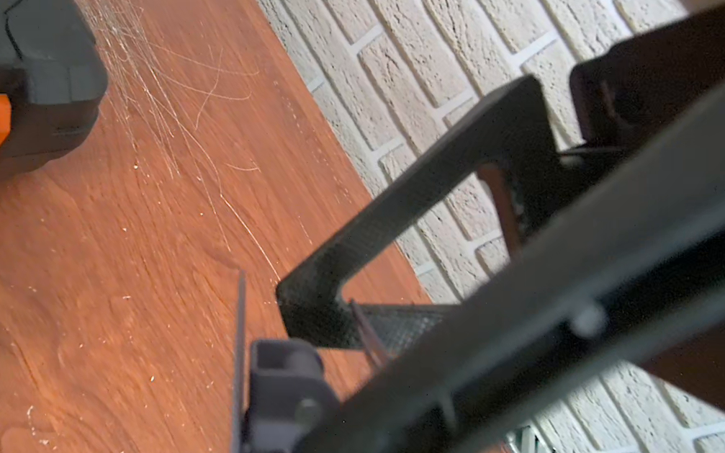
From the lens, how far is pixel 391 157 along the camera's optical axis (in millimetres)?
618

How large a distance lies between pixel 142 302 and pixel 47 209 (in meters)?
0.068

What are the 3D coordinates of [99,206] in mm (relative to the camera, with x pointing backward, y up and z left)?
(-250, 10, 149)

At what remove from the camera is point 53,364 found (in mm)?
196

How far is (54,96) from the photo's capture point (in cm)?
17.1

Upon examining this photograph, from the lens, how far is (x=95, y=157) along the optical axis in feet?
0.858

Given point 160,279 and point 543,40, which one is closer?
point 160,279

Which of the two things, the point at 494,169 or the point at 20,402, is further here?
the point at 20,402

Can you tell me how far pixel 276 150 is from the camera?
44.4cm

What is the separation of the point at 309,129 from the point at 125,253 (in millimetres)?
302

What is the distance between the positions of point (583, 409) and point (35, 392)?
0.583 meters

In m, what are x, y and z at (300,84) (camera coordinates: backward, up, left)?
(-0.559, 0.155, 0.077)

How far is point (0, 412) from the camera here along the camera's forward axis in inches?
6.75

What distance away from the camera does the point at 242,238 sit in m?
0.346

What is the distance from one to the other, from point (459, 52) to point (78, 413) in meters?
0.505

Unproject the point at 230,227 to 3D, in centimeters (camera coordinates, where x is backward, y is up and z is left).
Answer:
(-34.0, -0.1, 9.8)

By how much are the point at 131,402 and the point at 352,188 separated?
361mm

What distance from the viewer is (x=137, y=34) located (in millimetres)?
345

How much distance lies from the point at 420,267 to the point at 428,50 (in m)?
0.244

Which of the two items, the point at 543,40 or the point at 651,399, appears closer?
the point at 543,40

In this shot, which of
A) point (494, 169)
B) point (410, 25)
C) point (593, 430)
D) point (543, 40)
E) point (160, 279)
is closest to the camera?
point (494, 169)

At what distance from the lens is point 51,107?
0.171 metres

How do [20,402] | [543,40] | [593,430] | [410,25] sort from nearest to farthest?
1. [20,402]
2. [543,40]
3. [410,25]
4. [593,430]
